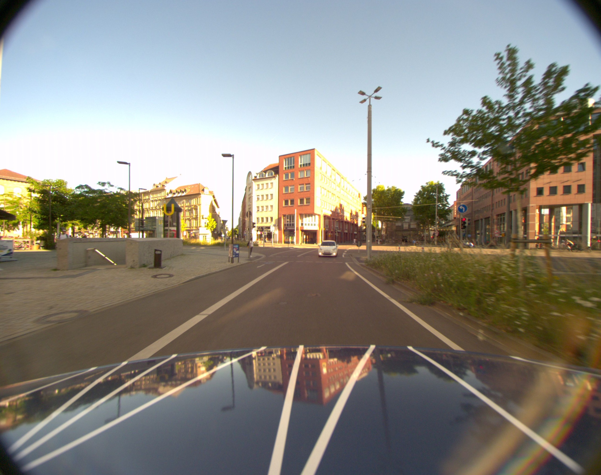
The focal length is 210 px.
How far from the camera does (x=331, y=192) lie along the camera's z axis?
194 ft

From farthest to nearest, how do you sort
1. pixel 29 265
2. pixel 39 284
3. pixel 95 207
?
pixel 95 207 > pixel 29 265 > pixel 39 284

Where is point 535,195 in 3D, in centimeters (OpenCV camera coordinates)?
(3609, -680, 3253)

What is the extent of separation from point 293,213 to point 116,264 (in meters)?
40.6

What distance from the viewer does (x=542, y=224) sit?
3442 cm

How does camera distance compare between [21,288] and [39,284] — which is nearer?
[21,288]

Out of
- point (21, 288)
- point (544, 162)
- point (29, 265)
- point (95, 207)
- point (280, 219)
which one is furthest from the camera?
point (280, 219)

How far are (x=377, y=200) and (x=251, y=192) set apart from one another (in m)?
33.8

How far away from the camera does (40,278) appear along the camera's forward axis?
7.87 m

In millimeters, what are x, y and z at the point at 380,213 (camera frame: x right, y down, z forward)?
(23685, -7826, 63103)

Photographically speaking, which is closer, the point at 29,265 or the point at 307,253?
the point at 29,265

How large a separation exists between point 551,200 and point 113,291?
50907mm

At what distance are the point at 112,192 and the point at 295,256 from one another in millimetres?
21230

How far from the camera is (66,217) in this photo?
24.7 m

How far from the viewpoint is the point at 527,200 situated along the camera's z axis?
33.4 metres

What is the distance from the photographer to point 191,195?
225 ft

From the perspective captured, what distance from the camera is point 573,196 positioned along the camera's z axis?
3071 cm

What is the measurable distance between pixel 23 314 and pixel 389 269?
403 inches

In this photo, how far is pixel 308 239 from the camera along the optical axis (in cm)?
5612

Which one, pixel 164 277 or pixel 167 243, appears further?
pixel 167 243

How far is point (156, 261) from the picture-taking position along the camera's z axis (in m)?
9.96

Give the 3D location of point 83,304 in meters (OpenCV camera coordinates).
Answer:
(-5.76, 1.71, 5.56)

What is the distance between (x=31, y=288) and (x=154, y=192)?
87.1m
